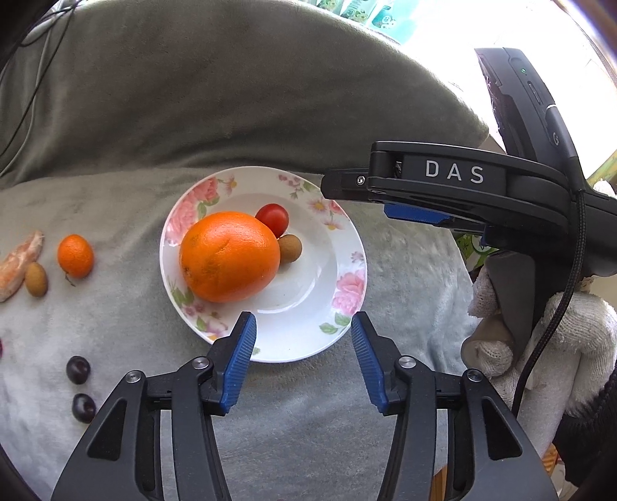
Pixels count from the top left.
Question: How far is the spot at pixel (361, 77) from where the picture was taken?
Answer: about 19.3 centimeters

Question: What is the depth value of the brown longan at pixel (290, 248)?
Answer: about 20.5 centimeters

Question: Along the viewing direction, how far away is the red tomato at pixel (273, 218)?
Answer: about 20.4 centimeters

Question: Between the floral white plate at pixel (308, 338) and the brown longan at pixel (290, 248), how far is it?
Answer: about 7.7 centimeters

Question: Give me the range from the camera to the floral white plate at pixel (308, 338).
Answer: about 17.5 centimeters

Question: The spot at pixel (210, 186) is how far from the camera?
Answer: about 19.7 centimeters

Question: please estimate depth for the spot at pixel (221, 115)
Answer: about 20.9 centimeters

